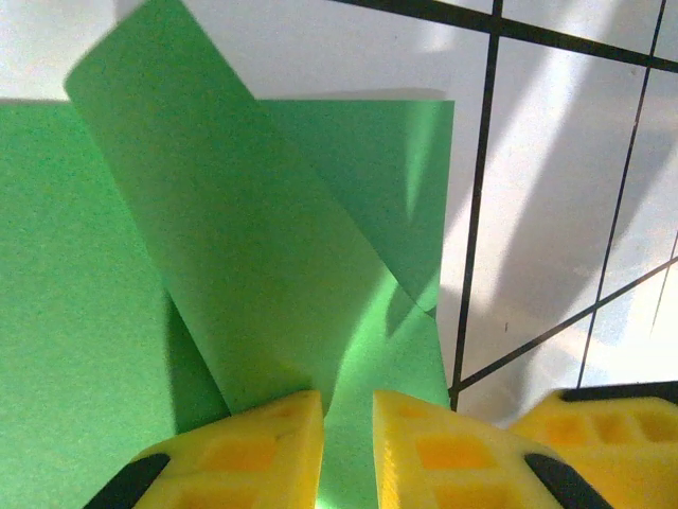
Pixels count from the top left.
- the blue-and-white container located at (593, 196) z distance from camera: No blue-and-white container in this image
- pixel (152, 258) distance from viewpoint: 6.2 cm
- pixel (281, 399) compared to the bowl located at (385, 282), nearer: Not in view
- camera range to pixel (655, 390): 12.1 cm
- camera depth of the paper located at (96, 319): 6.1 cm
